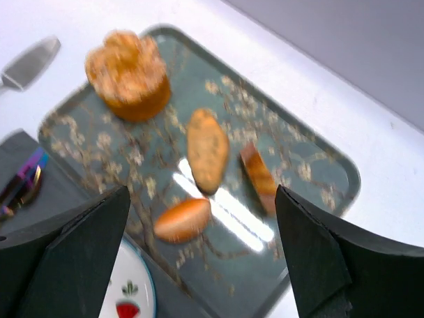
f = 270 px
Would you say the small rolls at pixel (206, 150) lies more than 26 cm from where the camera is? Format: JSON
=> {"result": true}
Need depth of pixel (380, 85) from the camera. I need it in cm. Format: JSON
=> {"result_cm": 43.8}
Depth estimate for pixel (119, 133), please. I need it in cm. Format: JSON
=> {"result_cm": 44.6}
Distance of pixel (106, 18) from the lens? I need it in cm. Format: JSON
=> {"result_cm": 52.3}
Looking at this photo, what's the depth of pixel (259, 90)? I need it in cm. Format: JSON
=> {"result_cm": 46.7}
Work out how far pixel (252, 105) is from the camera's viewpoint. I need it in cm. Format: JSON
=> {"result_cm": 46.0}
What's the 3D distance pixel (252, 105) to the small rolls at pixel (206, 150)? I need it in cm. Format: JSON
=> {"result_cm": 12.8}
